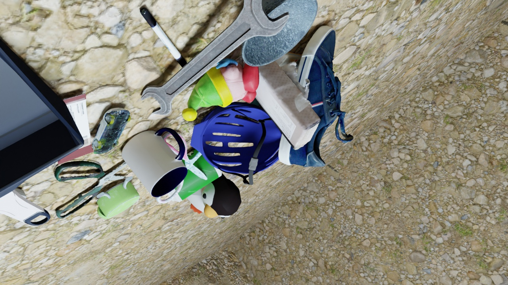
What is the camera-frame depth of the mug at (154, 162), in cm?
66.4
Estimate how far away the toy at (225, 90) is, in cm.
60.8
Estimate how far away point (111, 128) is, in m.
0.549
